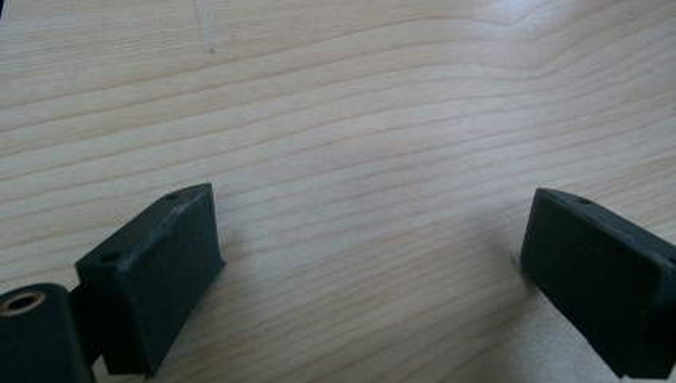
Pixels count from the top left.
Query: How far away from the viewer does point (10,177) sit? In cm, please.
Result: approx. 11.0 centimetres
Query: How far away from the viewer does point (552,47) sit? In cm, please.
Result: approx. 13.6 centimetres
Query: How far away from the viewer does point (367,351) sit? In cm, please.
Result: approx. 8.9 centimetres
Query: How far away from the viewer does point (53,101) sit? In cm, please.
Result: approx. 12.3 centimetres
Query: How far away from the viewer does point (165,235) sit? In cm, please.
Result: approx. 6.7 centimetres
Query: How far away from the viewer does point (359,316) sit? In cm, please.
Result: approx. 9.2 centimetres
